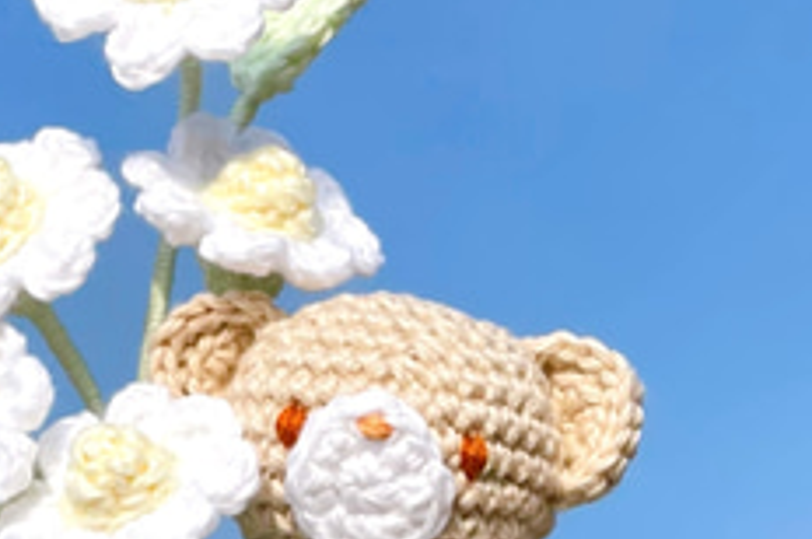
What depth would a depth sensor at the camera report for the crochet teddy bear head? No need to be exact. 0.34 meters
